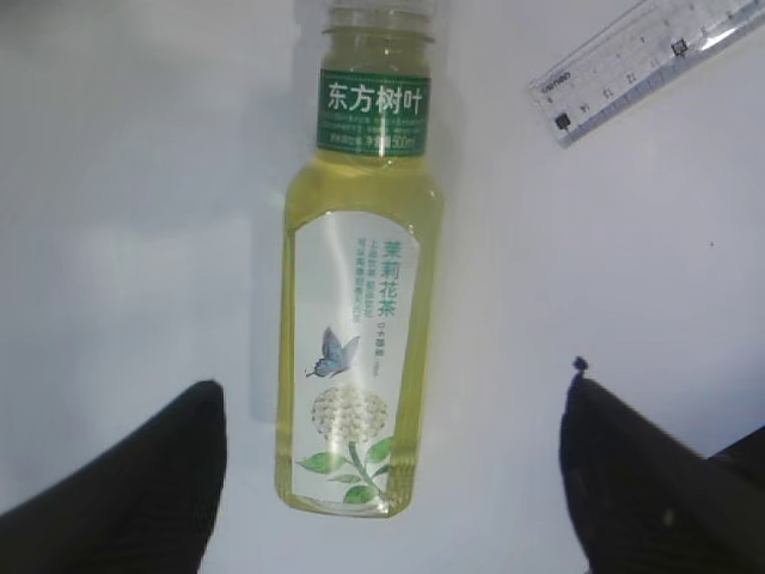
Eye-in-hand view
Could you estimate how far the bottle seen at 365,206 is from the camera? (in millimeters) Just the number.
200
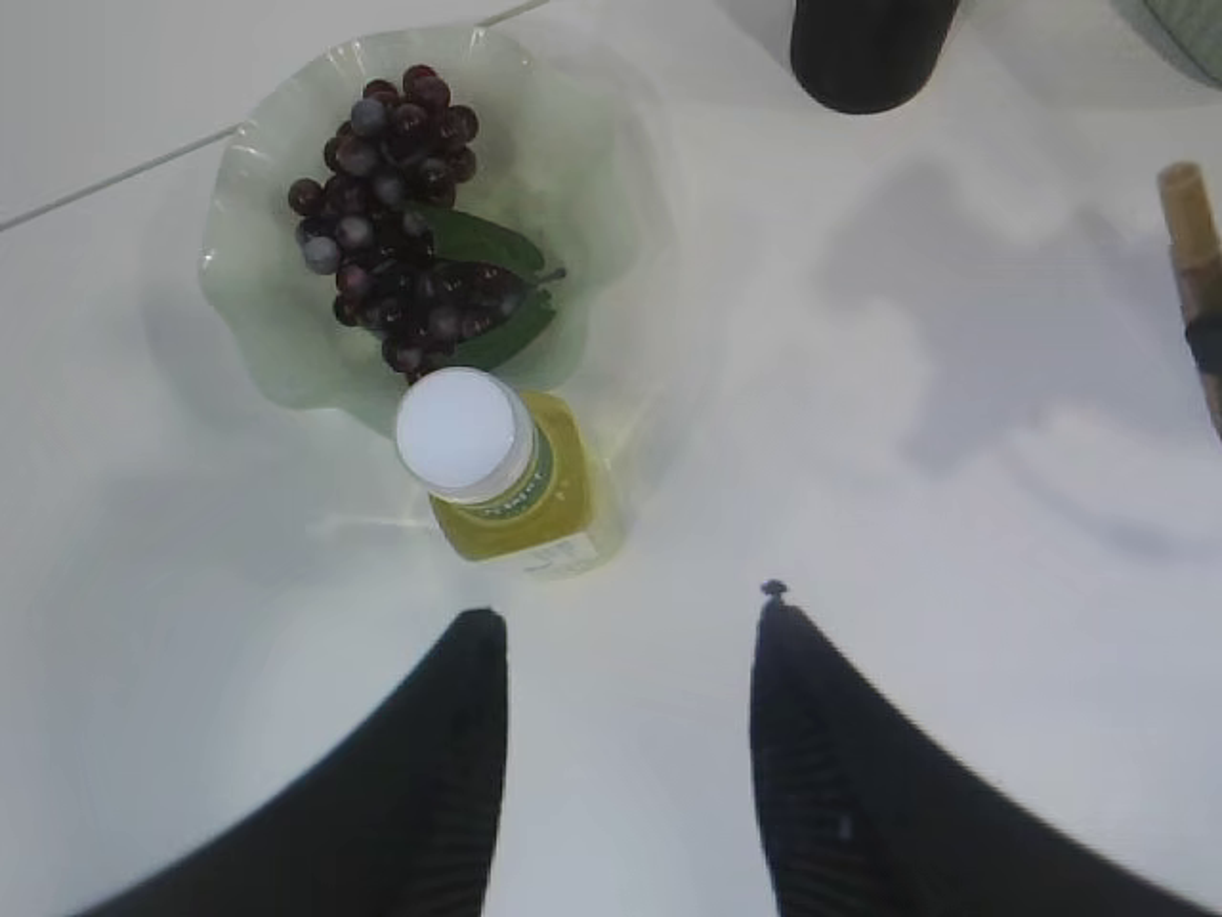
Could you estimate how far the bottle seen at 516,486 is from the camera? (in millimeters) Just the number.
302
